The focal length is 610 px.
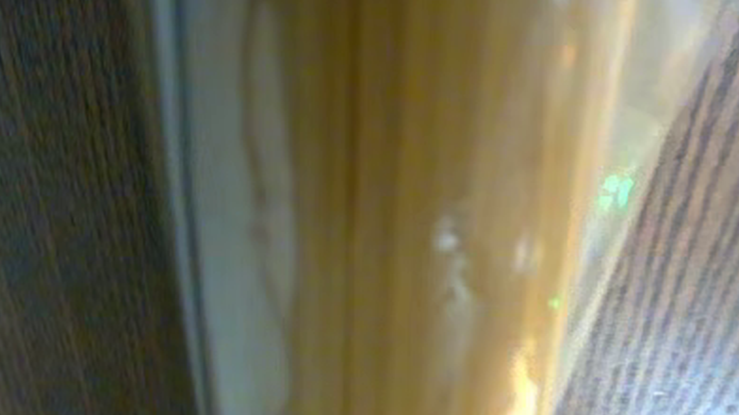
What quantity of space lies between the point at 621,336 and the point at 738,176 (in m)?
0.036

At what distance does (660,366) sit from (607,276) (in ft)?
0.085

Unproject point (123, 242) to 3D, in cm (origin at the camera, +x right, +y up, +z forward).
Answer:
(-4.1, -0.6, 10.2)

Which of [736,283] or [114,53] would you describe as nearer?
[114,53]

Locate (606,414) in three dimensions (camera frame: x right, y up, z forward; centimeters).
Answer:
(4.8, -4.1, 12.4)

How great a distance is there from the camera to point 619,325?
11.3 centimetres

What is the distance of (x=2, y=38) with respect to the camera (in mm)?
86

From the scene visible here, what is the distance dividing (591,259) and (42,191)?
3.59 inches

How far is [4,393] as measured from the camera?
0.385 feet

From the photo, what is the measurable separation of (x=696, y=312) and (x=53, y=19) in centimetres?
11.7

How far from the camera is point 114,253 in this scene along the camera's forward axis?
10.3 cm

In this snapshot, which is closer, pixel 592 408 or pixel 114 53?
pixel 114 53

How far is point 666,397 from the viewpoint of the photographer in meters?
0.123

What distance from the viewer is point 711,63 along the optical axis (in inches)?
3.54

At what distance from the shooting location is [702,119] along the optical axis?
94 mm

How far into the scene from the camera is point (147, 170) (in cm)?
9.6

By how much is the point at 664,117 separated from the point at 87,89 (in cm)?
8.8

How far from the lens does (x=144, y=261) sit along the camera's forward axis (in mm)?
104

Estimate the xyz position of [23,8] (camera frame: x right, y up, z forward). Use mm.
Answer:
(-48, 28, 84)

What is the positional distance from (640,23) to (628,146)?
0.065 feet
